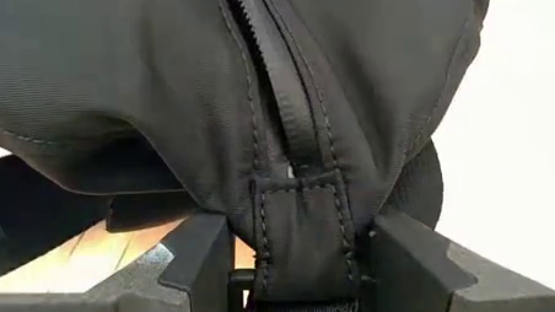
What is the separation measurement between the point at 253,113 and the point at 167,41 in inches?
1.07

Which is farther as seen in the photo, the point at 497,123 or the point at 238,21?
the point at 497,123

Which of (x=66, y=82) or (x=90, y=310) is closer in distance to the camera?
(x=90, y=310)

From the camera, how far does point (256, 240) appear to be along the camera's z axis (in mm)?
83

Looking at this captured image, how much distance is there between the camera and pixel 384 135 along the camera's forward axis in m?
0.09

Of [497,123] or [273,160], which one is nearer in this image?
[273,160]

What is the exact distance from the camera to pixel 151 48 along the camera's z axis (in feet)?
0.30

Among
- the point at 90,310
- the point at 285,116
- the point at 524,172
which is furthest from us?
the point at 524,172

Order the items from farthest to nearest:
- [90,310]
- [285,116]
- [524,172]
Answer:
[524,172]
[285,116]
[90,310]

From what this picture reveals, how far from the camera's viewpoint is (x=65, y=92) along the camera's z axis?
0.09 meters

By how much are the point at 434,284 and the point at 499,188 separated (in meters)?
0.13

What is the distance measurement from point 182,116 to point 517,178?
5.99 inches

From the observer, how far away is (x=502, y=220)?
0.17 metres

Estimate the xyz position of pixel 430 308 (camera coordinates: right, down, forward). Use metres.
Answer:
(0.025, 0.025, 0.066)

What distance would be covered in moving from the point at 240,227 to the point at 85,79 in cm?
5.0

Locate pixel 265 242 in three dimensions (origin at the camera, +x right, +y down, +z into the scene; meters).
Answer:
(-0.003, 0.018, 0.083)

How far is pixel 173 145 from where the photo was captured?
0.09 m

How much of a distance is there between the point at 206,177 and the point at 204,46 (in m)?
0.03

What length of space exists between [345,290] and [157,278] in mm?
42

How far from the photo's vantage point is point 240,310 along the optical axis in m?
0.09

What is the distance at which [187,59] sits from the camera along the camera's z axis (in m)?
0.09

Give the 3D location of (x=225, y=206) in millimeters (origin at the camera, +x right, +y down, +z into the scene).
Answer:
(-12, 11, 89)

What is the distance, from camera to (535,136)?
7.16 inches
